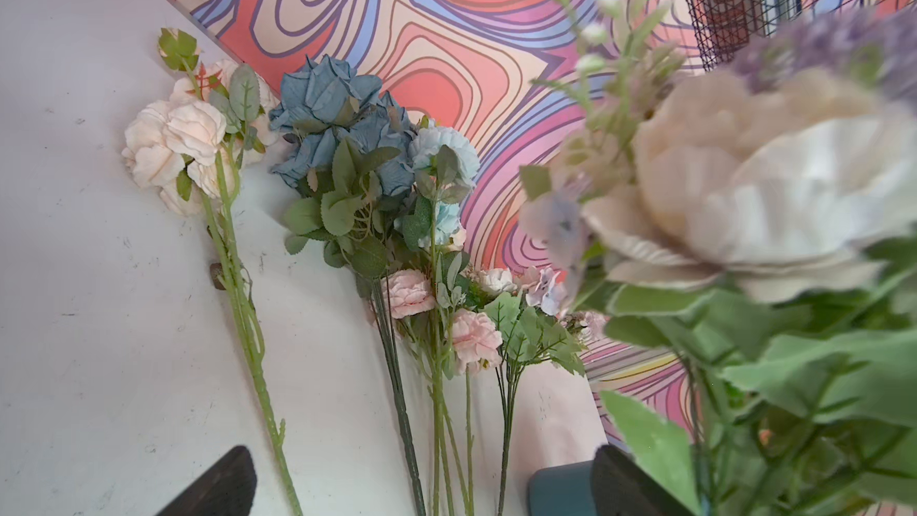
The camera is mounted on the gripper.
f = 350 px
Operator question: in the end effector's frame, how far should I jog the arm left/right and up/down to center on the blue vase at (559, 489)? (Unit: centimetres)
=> Right by 16.2 centimetres; down by 30.7 centimetres
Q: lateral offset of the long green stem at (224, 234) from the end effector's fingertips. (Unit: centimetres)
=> Left by 13.9 centimetres
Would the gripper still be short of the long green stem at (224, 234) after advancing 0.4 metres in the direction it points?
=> No
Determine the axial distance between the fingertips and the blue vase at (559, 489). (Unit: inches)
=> About 7.5 inches
